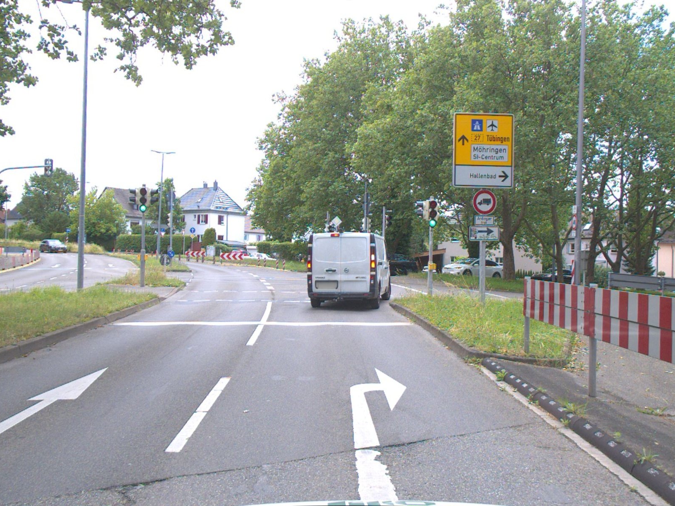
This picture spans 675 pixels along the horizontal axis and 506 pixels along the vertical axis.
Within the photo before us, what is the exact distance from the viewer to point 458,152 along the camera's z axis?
54.6 ft

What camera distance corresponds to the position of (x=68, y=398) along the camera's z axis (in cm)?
714

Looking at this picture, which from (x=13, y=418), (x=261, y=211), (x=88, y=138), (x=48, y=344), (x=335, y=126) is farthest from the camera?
(x=261, y=211)

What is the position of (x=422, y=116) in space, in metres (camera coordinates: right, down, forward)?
(4.19, -6.47, 33.65)

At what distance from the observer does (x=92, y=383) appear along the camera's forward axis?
26.5 feet

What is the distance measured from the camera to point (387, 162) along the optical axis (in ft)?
120

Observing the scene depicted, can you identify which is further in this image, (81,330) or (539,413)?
(81,330)

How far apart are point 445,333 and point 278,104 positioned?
185 feet

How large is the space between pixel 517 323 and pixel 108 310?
889cm

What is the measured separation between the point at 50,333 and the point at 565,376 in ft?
27.0

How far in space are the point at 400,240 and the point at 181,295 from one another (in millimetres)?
35099

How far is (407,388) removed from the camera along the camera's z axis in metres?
7.72

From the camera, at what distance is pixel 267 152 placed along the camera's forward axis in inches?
2655

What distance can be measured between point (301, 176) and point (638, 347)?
50283mm

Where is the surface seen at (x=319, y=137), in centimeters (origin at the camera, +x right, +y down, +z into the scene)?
(-138, -847, 5227)

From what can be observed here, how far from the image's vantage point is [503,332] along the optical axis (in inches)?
450

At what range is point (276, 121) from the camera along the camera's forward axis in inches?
2553

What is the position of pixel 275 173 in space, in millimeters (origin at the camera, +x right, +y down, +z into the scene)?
(-5516, -6719, 60475)

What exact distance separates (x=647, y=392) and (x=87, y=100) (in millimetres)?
17115

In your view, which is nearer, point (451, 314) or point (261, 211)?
point (451, 314)

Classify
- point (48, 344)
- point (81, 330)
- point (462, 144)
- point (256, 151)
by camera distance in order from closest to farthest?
point (48, 344), point (81, 330), point (462, 144), point (256, 151)

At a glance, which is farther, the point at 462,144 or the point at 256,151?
the point at 256,151

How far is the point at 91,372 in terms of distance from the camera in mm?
8822
